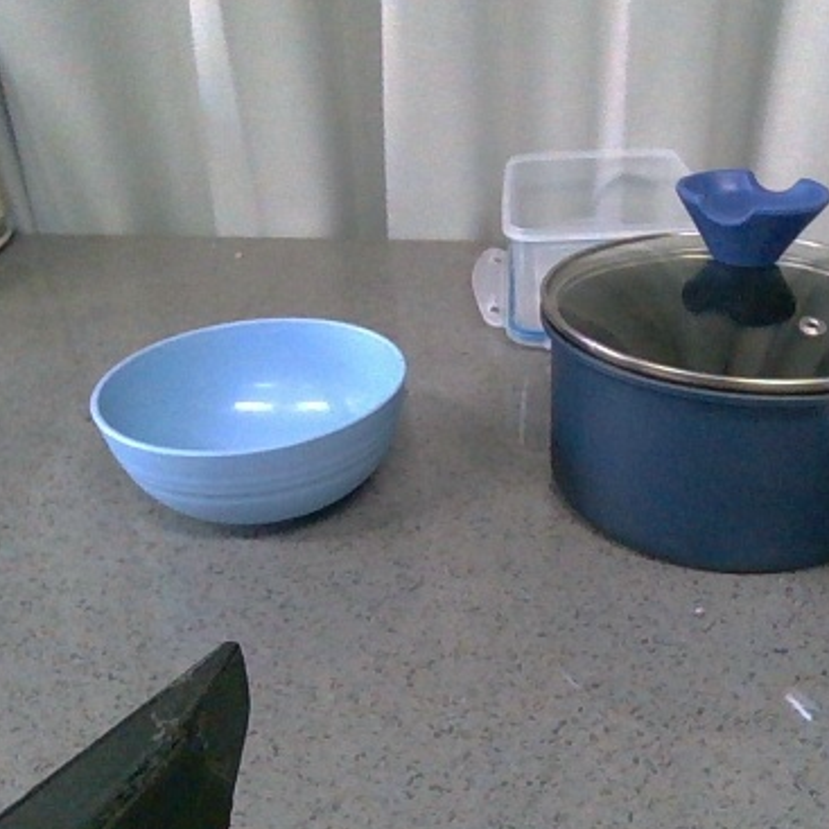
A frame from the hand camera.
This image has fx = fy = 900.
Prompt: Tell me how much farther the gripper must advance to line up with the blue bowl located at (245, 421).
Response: Around 32.3 centimetres forward.

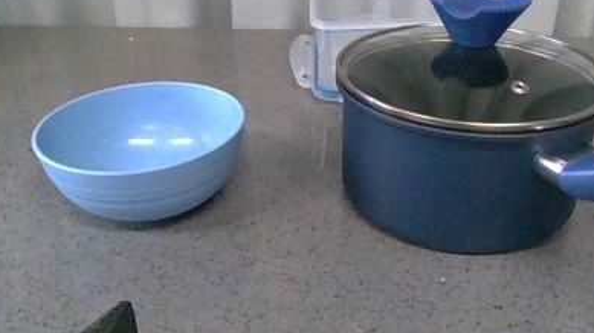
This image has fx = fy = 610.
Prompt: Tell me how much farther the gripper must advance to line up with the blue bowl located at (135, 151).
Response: Around 32.3 centimetres forward.

